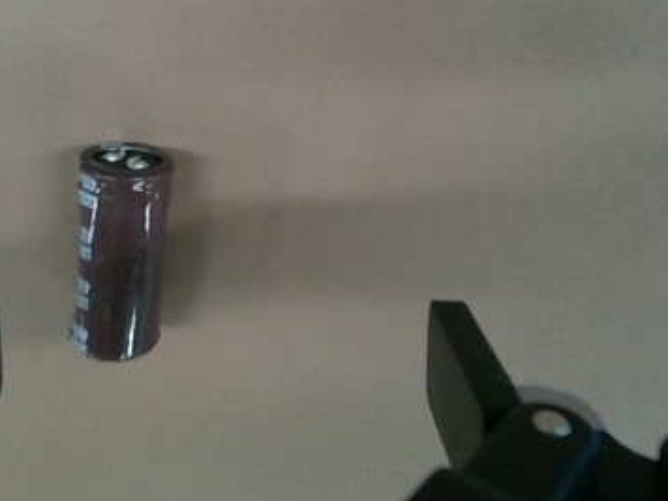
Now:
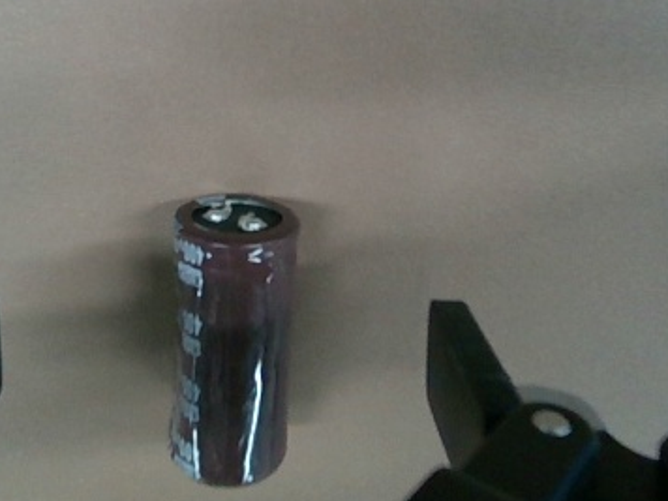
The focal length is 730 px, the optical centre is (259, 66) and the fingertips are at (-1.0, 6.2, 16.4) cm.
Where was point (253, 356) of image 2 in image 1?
[134, 263]
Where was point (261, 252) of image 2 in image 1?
[143, 184]
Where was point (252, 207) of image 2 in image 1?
[140, 152]
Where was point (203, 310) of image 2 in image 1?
[96, 226]
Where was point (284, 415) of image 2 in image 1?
[158, 308]
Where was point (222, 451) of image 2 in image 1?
[106, 334]
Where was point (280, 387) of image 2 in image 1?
[156, 288]
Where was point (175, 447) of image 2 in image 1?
[71, 331]
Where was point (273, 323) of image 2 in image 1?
[150, 238]
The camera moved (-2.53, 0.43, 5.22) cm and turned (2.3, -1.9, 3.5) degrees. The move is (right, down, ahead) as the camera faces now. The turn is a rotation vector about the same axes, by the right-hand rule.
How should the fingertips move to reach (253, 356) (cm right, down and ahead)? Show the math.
Same point in image 1: (134, 263)
Lens distortion: small
Corrected for the turn = (134, 263) rotated by (-2.3, 1.9, -3.5) degrees = (171, 300)
Parallax in x = 171 - 253 = -82 px
Pixels from centre = 171 - 259 = -88 px
Depth = (focal length * move right - pixels from centre * move ahead) / parallax = (730 * (-2.53) - (-88) * 5.22) / (-82) = (-1846.9 - (-459.36)) / (-82) = -1387.54 / (-82) = 16.9 cm
Right of the camera = (x - centre x) * depth / focal length = (253 - 259) * 16.9 / 730 = -0.1 cm
Down from the camera = (y - centre y) * depth / focal length = (356 - 66) * 16.9 / 730 = 6.7 cm
From the fingertips = (right, down, depth) - fingertips = (-0.1, 6.7, 16.9) - (-1.0, 6.2, 16.4) = (0.9, 0.5, 0.5) cm
If I closed now, would that point be between the fingertips? maybe
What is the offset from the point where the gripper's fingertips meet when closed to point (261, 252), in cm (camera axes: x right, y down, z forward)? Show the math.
Same point in image 1: (143, 184)
Lens distortion: small
Corrected for the turn = (143, 184) rotated by (-2.3, 1.9, -3.5) degrees = (175, 220)
Parallax in x = 175 - 261 = -86 px
Pixels from centre = 175 - 259 = -84 px
Depth = (focal length * move right - pixels from centre * move ahead) / parallax = (730 * (-2.53) - (-84) * 5.22) / (-86) = (-1846.9 - (-438.48)) / (-86) = -1408.42 / (-86) = 16.4 cm
Right of the camera = (x - centre x) * depth / focal length = (261 - 259) * 16.4 / 730 = 0.0 cm
Down from the camera = (y - centre y) * depth / focal length = (252 - 66) * 16.4 / 730 = 4.2 cm
From the fingertips = (right, down, depth) - fingertips = (0.0, 4.2, 16.4) - (-1.0, 6.2, 16.4) = (1.0, -2.0, 0.0) cm
If I closed now, would that point be between the fingertips? no
